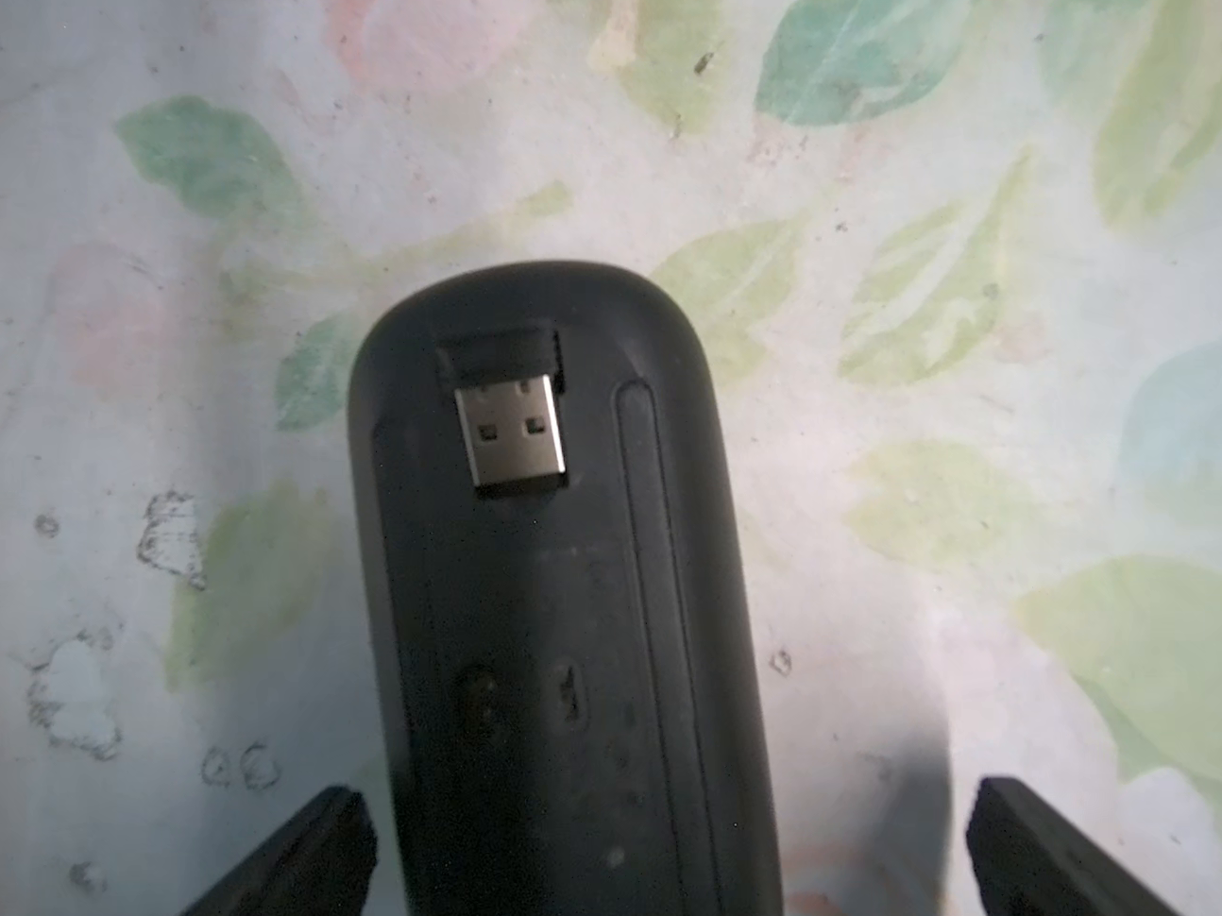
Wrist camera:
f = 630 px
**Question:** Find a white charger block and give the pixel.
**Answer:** can't see any white charger block

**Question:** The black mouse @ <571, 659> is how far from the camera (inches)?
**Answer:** 3.2 inches

